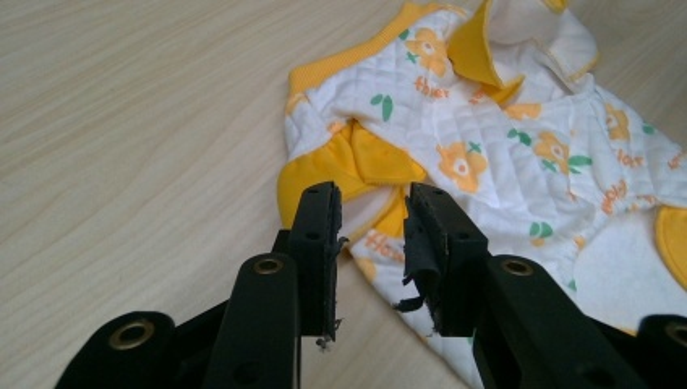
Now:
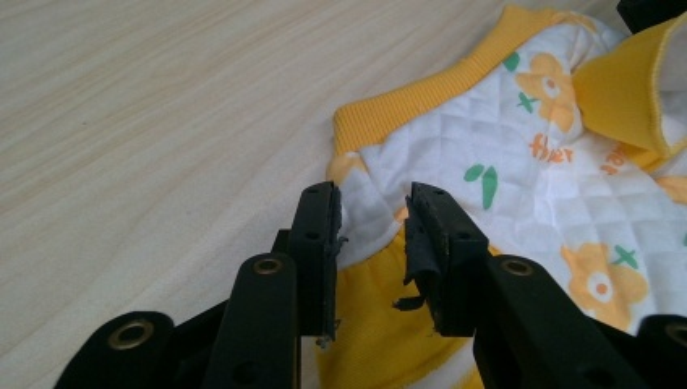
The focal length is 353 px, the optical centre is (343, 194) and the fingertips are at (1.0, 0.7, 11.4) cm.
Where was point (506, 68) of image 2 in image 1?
[400, 38]
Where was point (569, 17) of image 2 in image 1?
[445, 7]
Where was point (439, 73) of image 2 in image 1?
[358, 45]
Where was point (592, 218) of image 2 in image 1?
[458, 128]
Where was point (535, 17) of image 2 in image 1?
[423, 8]
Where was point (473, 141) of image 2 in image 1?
[377, 81]
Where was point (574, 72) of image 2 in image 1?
[446, 38]
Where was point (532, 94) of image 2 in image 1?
[415, 52]
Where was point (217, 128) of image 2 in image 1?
[208, 89]
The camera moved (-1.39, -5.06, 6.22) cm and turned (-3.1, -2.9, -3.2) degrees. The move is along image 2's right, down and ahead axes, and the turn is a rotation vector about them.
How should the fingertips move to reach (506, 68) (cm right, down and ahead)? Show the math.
Match in image 1: (400, 38)
Lens distortion: small
With the camera's turn undone = (400, 38) rotated by (3.1, 2.9, 3.2) degrees = (430, 17)
Parallax in x = 430 - 506 = -76 px
Pixels from centre = 430 - 343 = 87 px
Depth = (focal length * move right - pixels from centre * move ahead) / parallax = (353 * (-1.39) - 87 * 6.22) / (-76) = (-490.67 - 541.14) / (-76) = -1031.81 / (-76) = 13.6 cm
Right of the camera = (x - centre x) * depth / focal length = (506 - 343) * 13.6 / 353 = 6.3 cm
Down from the camera = (y - centre y) * depth / focal length = (68 - 194) * 13.6 / 353 = -4.9 cm
From the fingertips = (right, down, depth) - fingertips = (6.3, -4.9, 13.6) - (1.0, 0.7, 11.4) = (5.3, -5.6, 2.2) cm
Would closing now pinch that exact spot? no
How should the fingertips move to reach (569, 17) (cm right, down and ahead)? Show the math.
Match in image 1: (445, 7)
Lens distortion: small
With the camera's turn undone = (445, 7) rotated by (3.1, 2.9, 3.2) degrees = (480, -15)
Parallax in x = 480 - 569 = -89 px
Pixels from centre = 480 - 343 = 137 px
Depth = (focal length * move right - pixels from centre * move ahead) / parallax = (353 * (-1.39) - 137 * 6.22) / (-89) = (-490.67 - 852.14) / (-89) = -1342.81 / (-89) = 15.1 cm
Right of the camera: about 9.8 cm
Down from the camera: about -7.7 cm
From the fingertips = (right, down, depth) - fingertips = (9.8, -7.7, 15.1) - (1.0, 0.7, 11.4) = (8.8, -8.4, 3.7) cm
Would closing now pinch that exact spot? no
